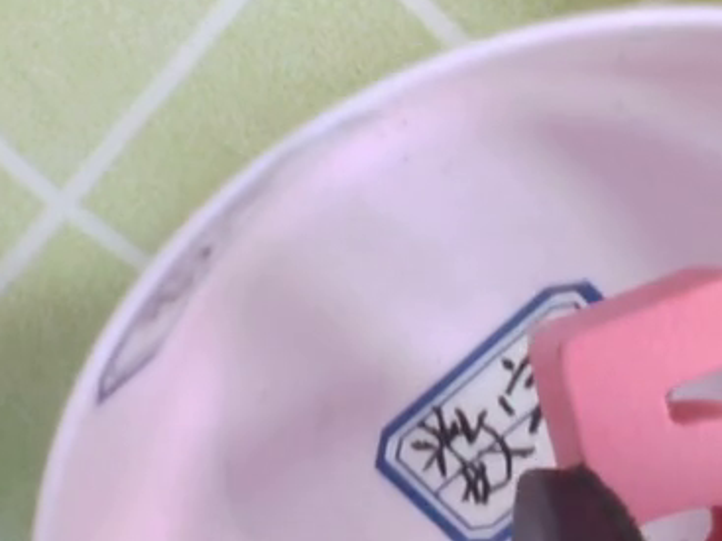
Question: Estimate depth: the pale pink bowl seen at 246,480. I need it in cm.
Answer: roughly 17.0cm

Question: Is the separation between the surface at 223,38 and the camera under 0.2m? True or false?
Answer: true

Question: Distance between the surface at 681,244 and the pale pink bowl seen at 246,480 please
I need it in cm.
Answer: roughly 6.8cm

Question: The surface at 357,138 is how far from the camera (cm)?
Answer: roughly 15.6cm

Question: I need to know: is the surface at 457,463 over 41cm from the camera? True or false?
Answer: false

